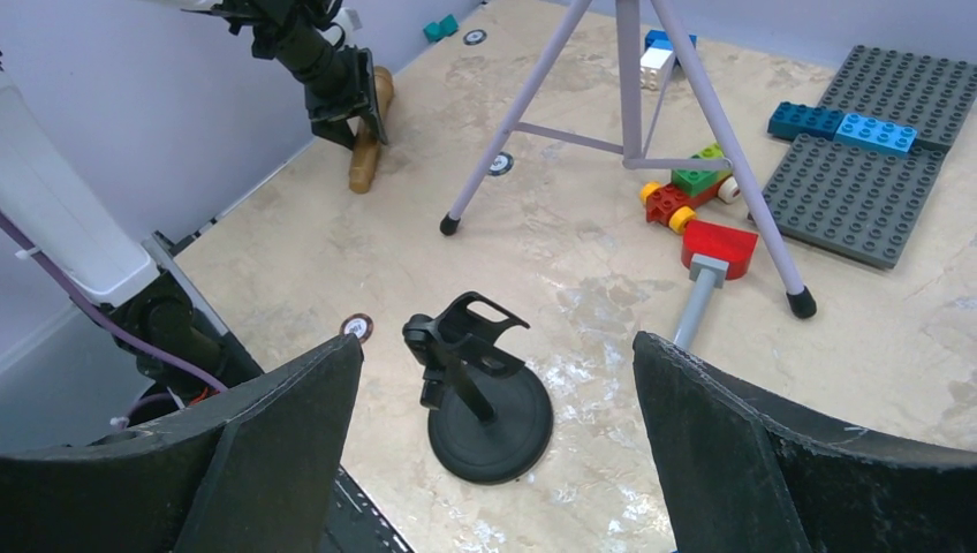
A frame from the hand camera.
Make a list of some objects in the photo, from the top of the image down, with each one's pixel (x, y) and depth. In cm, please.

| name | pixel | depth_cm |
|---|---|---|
| white toy brick | [653, 61] | 63.3 |
| gray building block baseplate | [929, 95] | 51.6 |
| blue toy brick | [789, 120] | 53.1 |
| teal toy brick | [870, 134] | 49.2 |
| gray metal tripod | [634, 152] | 51.8 |
| small round marker disc | [501, 165] | 63.5 |
| green toy brick | [693, 182] | 49.3 |
| gray building block baseplate | [857, 204] | 46.6 |
| red toy car | [668, 205] | 50.7 |
| red and gray toy hammer | [713, 255] | 46.1 |
| black round-base stand | [500, 449] | 42.7 |

